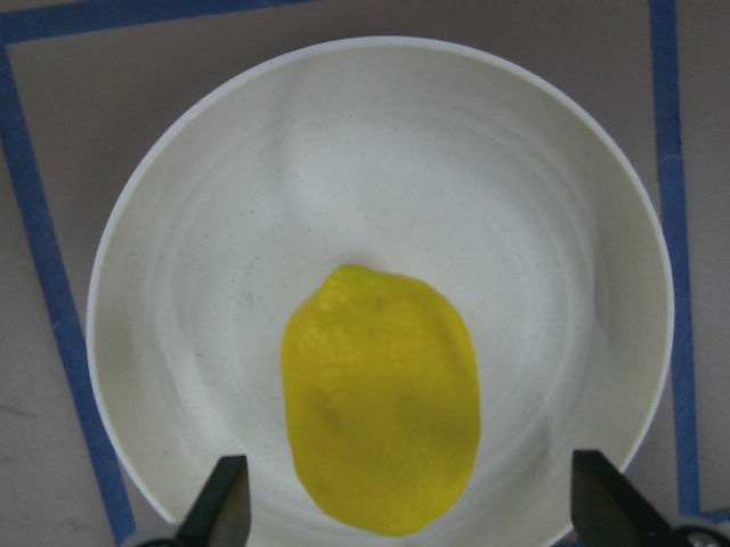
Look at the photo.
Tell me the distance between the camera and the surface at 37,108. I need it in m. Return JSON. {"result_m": 0.181}
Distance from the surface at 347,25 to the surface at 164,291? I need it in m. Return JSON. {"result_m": 0.112}
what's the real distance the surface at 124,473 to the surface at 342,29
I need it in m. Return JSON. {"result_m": 0.188}
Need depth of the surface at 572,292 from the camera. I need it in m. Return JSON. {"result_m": 0.202}
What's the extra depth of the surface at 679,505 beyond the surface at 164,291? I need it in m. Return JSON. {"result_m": 0.043}
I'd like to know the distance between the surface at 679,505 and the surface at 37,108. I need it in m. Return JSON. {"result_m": 0.300}
